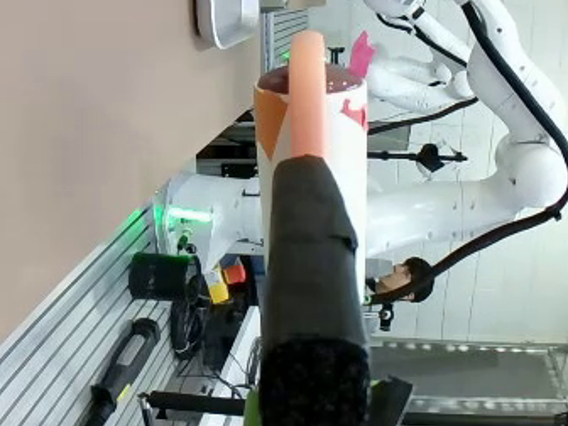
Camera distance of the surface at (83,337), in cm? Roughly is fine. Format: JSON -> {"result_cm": 80}
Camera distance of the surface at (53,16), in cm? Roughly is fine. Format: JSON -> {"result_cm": 44}
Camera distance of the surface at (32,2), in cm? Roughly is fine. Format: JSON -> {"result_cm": 41}
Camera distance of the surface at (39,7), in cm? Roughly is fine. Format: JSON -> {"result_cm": 42}
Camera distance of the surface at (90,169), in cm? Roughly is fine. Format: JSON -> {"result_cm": 53}
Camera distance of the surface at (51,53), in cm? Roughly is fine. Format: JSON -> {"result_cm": 45}
